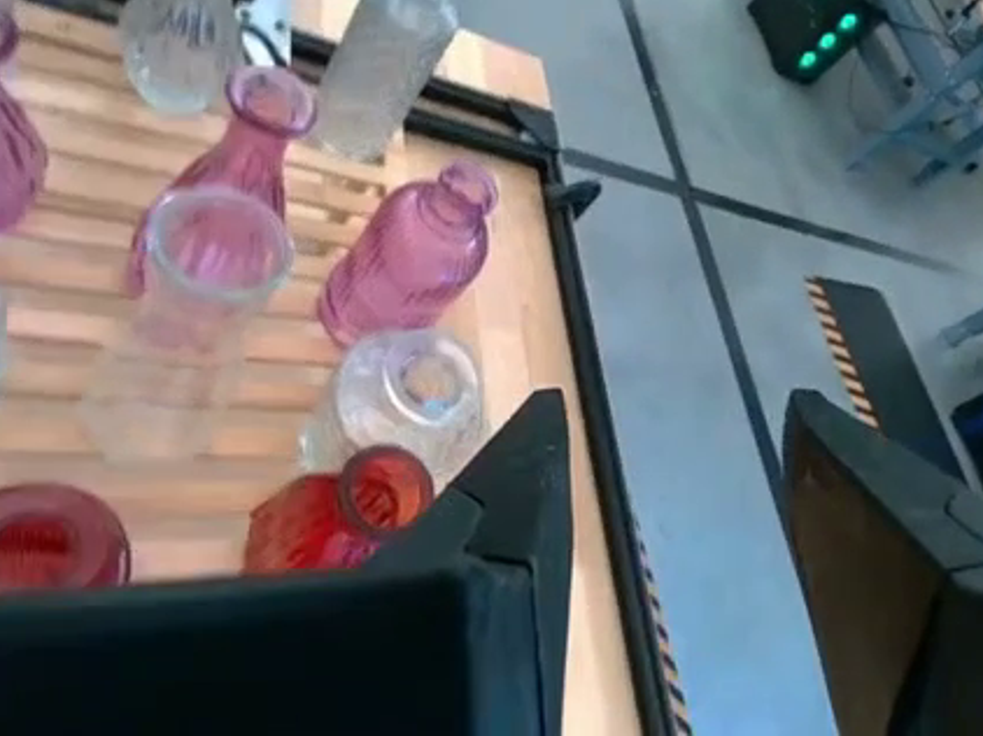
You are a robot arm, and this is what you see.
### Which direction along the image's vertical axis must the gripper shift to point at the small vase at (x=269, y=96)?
up

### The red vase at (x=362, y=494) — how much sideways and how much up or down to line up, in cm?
left by 10.7 cm / down by 12.0 cm

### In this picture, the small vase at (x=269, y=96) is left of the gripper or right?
left

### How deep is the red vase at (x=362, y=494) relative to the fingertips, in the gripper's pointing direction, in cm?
16.4 cm

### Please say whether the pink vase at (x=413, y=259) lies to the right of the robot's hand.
nope

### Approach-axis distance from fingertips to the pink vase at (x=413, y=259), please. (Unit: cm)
26.6 cm

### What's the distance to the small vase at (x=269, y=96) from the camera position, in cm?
29.6 cm

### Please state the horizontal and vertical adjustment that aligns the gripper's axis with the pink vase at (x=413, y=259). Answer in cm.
left by 10.4 cm / down by 5.1 cm

